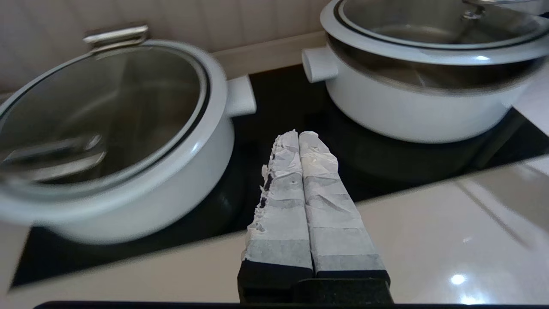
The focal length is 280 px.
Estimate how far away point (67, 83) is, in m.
0.457
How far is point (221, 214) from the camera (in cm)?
40.3
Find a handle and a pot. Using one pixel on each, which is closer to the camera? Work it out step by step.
Handle: at (317, 57), depth ≈ 45.4 cm
Pot: at (105, 191), depth ≈ 30.7 cm
Comparison: 30.7 < 45.4
Closer: pot
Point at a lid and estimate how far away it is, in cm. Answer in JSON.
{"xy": [104, 116], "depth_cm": 46.8}
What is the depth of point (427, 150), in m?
0.442
